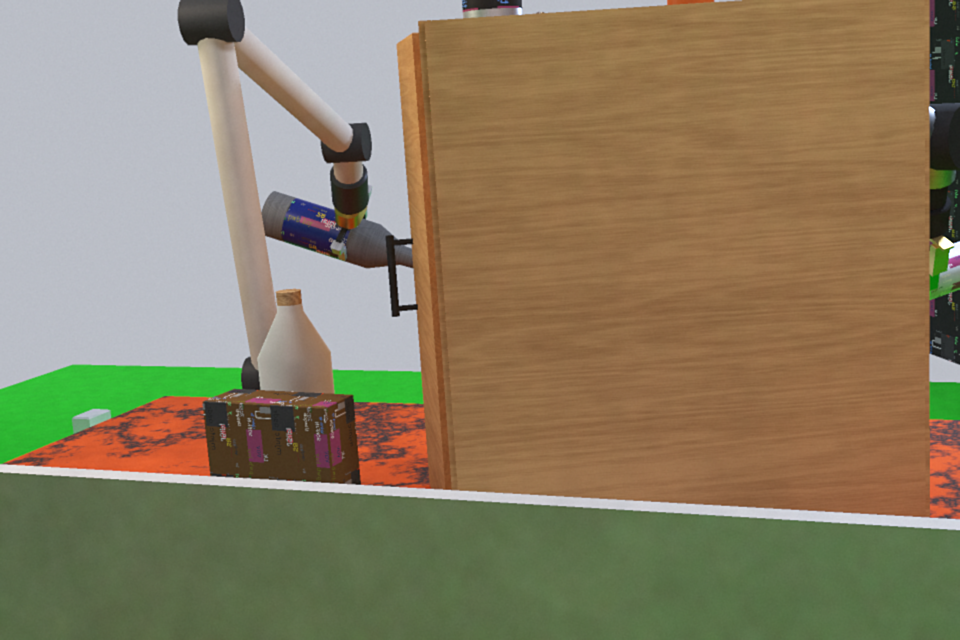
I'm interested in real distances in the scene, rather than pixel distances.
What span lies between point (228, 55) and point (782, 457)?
2.576 feet

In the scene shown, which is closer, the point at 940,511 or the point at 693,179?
the point at 693,179

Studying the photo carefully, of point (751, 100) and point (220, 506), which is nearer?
point (220, 506)

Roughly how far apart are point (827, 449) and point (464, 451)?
1.223 feet

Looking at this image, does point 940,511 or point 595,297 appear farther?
point 940,511

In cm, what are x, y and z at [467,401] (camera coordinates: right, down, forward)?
(-1.3, 8.2, 124.9)

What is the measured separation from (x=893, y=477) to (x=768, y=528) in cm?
50.1

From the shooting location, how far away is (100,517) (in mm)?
1045

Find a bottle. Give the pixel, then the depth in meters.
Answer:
(325, 230), 1.998 meters

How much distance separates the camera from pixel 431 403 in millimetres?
1563

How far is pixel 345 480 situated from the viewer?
1345 millimetres

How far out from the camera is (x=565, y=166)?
121.2 centimetres

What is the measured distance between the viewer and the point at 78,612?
107.3 cm

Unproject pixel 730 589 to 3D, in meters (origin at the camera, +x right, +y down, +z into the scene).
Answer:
(0.173, 0.186, 0.857)

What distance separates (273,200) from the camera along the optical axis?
2018 mm

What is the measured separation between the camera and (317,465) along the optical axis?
1.323 m

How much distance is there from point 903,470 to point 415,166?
64.9 centimetres

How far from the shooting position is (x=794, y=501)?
1283 millimetres
